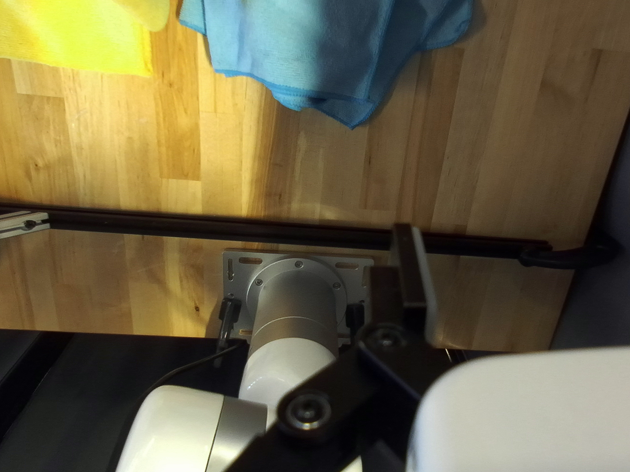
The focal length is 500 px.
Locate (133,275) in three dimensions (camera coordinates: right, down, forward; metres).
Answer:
(-0.220, 0.049, 0.626)

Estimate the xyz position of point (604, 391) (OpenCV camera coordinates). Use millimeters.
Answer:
(41, 22, 68)

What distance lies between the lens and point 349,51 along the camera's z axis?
0.509m

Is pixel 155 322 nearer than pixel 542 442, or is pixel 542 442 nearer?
pixel 542 442

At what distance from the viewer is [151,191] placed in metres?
0.583

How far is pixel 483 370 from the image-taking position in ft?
0.240

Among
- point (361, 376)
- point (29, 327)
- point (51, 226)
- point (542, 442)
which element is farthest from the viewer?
point (29, 327)

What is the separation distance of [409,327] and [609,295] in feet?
1.841

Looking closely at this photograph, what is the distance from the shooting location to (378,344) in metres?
0.099

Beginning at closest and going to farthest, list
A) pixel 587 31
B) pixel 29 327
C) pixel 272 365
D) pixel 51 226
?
pixel 272 365, pixel 587 31, pixel 51 226, pixel 29 327

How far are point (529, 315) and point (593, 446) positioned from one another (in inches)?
25.76

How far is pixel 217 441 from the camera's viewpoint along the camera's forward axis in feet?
1.165

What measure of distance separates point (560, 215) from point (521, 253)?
0.072 meters

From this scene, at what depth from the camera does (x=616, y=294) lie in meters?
0.550

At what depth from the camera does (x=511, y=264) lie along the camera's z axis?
62.6cm

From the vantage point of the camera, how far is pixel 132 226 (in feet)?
1.932

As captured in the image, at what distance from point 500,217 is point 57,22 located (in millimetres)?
519

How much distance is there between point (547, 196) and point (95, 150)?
522 mm

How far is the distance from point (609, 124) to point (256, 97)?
39.9cm

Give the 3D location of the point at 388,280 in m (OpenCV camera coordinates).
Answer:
(0.019, 0.011, 0.125)

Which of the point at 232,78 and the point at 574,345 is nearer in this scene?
the point at 232,78

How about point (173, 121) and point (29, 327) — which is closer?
point (173, 121)

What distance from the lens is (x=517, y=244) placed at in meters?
0.603
